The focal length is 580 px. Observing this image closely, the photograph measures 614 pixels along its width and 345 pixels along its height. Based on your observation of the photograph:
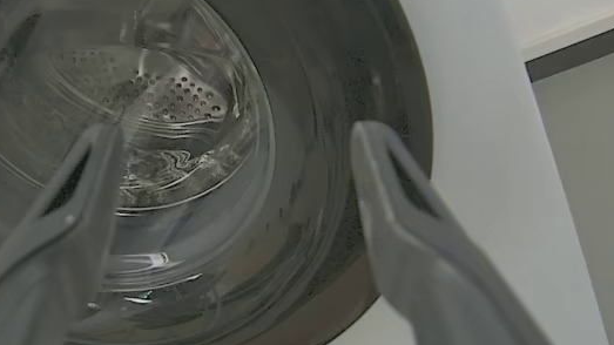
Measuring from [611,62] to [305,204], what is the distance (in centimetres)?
80.4

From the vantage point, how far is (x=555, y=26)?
0.906 metres

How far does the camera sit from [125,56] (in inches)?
16.37

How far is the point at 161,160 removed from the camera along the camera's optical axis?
0.474 metres

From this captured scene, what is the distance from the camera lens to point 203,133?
0.454 metres

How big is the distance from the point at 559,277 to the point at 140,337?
33.9cm

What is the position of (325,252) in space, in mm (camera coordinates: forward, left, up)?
(420, -12, -55)

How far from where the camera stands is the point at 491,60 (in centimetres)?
35.8

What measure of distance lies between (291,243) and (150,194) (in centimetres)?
14.3

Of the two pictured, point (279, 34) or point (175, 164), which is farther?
point (175, 164)

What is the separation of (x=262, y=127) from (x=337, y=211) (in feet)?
0.247

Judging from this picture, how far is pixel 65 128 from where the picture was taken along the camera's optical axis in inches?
18.00

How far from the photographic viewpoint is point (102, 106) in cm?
44.5

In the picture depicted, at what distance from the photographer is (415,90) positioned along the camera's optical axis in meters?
0.329

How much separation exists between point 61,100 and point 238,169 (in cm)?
15.3

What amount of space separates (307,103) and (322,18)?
0.196 feet

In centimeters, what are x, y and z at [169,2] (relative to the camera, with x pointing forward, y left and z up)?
(38.2, 9.4, 11.6)

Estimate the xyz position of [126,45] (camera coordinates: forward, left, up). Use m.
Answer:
(0.410, 0.133, 0.094)

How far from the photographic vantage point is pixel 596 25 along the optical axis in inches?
35.52
